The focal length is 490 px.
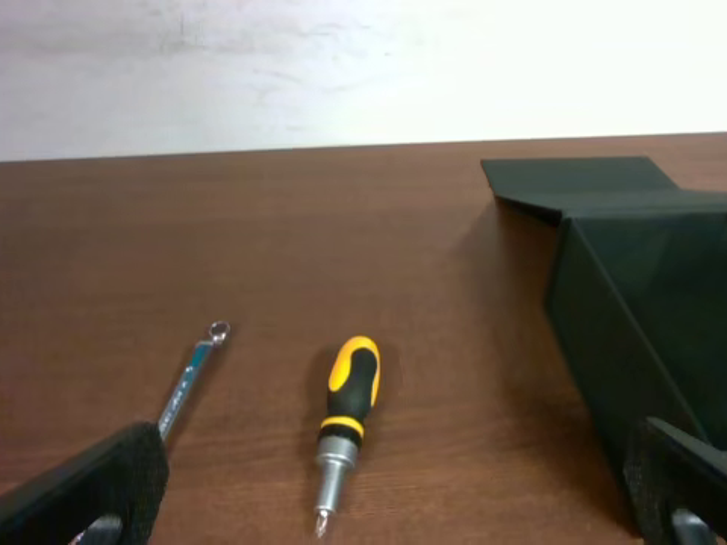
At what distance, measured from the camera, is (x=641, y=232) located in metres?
0.318

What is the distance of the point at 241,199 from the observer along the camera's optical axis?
1.681 ft

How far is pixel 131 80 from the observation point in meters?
0.544

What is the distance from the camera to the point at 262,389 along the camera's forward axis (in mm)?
323

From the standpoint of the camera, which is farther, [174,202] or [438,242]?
[174,202]

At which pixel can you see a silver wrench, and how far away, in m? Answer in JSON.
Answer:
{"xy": [194, 377], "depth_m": 0.328}

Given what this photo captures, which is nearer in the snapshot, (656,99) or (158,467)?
(158,467)

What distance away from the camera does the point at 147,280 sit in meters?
0.414

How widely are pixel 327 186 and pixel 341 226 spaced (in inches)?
3.09

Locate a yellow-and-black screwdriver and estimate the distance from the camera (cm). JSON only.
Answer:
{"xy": [346, 417], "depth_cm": 27.6}

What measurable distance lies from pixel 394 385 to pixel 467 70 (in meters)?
0.394

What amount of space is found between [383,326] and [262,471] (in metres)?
0.133

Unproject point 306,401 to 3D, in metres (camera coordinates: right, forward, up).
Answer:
(-0.035, 0.314, -0.082)

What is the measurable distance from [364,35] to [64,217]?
0.354 metres

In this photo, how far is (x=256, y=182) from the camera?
0.540m

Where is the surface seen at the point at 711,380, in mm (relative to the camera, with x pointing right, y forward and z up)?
(232, 309, -72)

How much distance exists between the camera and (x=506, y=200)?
19.32 inches

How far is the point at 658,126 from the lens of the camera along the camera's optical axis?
0.604 m

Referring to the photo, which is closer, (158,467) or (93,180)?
(158,467)
